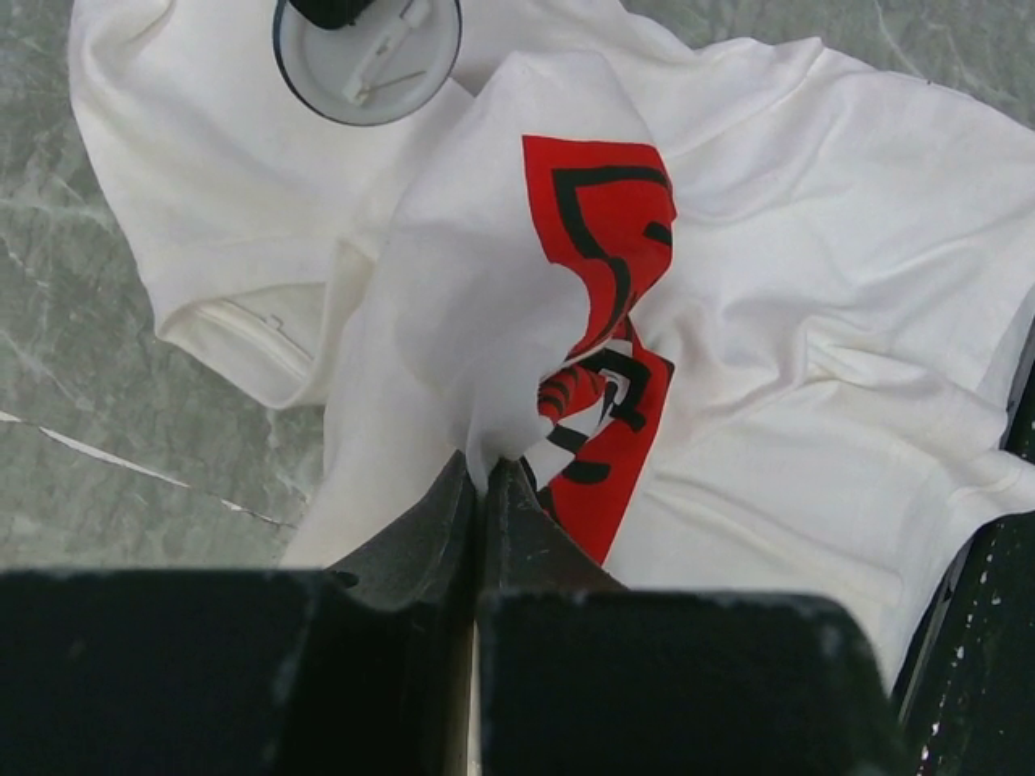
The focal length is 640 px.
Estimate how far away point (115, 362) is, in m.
0.264
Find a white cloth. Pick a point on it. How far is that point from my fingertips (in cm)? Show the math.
Where the fingertips would meet: at (490, 467), depth ≈ 14.9 cm
White cloth: at (838, 311), depth ≈ 29.9 cm
Forward = object depth − fingertip depth = 29.9 − 14.9 = 15.0 cm
Right of the fingertips ≈ 16.0 cm
Down from the fingertips ≈ -5.6 cm
Distance = √(forward² + right² + down²) = √(15.0² + 16.0² + (-5.6)²) = 22.6 cm
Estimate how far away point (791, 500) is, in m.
0.297
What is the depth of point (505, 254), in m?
0.180
